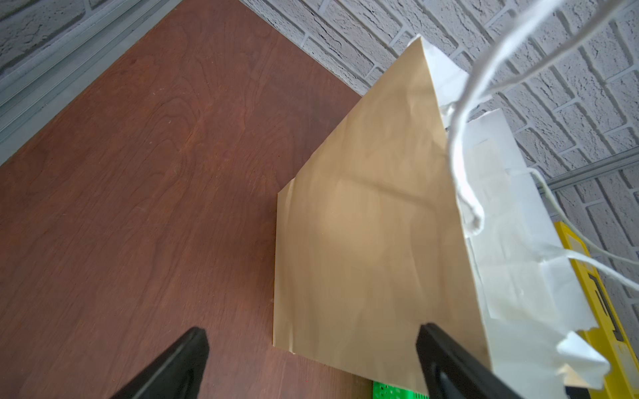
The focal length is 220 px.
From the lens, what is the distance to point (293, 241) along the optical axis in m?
0.281

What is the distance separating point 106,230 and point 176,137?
0.136 meters

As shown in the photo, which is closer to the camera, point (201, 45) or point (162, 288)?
point (162, 288)

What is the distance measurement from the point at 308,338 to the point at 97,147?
312mm

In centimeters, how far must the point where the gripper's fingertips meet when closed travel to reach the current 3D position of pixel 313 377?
26.3

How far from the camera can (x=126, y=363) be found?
0.702 feet

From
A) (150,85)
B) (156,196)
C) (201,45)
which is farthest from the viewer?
(201,45)

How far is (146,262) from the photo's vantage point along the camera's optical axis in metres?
0.247

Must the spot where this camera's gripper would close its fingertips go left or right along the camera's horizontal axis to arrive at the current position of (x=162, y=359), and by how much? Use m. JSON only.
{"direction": "left", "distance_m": 0.049}

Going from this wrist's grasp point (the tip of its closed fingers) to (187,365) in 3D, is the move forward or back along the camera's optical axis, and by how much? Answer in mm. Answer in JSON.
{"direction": "back", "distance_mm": 18}

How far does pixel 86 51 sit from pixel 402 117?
41.3 centimetres

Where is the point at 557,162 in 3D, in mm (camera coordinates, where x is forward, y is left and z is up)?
(709, -770, 124)

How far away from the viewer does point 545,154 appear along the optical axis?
70.0cm

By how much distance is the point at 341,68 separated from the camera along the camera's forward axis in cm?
61.6

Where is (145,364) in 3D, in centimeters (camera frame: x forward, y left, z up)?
(22.0, 16.8, -14.9)

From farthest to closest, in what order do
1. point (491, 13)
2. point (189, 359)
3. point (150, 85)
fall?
point (491, 13) > point (150, 85) > point (189, 359)

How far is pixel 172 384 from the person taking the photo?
0.070 meters

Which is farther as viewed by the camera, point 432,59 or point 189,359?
point 432,59

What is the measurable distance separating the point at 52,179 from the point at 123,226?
0.078 meters

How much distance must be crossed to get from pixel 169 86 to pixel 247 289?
29.8 cm

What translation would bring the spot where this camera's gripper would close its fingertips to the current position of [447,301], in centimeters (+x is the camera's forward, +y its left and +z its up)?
(1.9, -6.7, 0.4)

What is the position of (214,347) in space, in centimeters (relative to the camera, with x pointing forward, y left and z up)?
(25.4, 11.5, -15.3)

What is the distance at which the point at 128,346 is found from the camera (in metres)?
0.218

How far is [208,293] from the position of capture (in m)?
0.268

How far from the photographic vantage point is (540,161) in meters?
0.725

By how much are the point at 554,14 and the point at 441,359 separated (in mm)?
690
